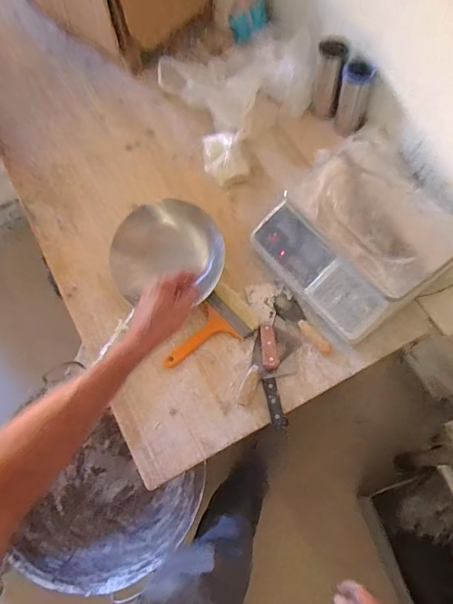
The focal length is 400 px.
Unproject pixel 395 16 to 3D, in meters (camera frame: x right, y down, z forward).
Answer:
(0.337, -0.562, 0.835)

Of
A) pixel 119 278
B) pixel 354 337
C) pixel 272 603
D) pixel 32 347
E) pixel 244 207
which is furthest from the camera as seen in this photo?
pixel 32 347

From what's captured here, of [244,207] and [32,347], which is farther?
[32,347]

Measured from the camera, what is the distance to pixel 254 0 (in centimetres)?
116.5

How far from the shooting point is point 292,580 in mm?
1361

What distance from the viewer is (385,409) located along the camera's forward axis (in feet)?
4.793

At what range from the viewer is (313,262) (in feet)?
2.724

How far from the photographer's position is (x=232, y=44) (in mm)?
1262

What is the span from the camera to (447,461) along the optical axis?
1.056 meters

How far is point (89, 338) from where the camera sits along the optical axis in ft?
2.879

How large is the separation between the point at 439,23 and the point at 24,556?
1.436 metres

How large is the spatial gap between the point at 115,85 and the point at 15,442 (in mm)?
1078

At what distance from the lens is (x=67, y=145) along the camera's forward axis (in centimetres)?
112.2

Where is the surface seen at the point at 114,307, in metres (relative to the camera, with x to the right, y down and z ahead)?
(-0.241, 0.015, 0.884)

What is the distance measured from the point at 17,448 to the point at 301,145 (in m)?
0.926

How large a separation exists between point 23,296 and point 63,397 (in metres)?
1.755

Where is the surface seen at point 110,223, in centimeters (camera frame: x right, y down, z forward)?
(-27.7, -18.4, 100.5)

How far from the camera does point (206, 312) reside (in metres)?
0.861

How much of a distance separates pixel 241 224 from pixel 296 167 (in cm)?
21.3

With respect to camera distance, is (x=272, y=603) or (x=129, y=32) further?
(x=272, y=603)

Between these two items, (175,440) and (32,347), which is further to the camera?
(32,347)

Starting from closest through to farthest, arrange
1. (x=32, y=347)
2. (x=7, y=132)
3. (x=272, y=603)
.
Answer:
(x=7, y=132) < (x=272, y=603) < (x=32, y=347)

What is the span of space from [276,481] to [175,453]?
37.67 inches
